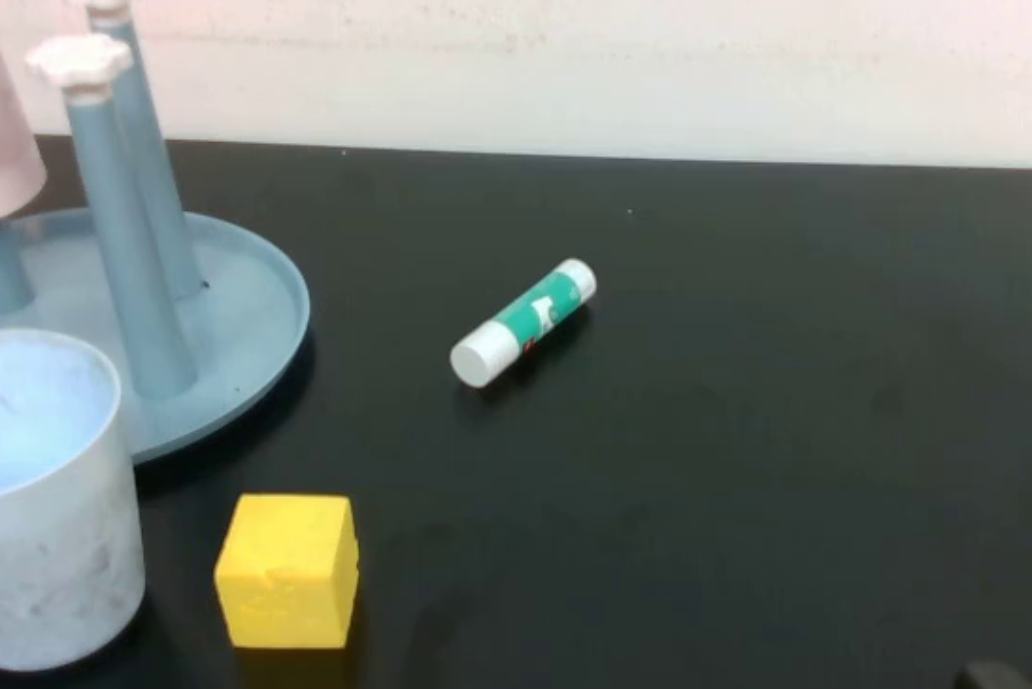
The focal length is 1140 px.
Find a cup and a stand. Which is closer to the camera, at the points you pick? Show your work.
Cup: at (44, 501), depth ≈ 28.5 cm
Stand: at (225, 323), depth ≈ 43.8 cm
Depths: 28.5 < 43.8
Closer: cup
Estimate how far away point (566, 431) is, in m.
0.40
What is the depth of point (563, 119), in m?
0.56
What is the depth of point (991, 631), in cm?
34.2
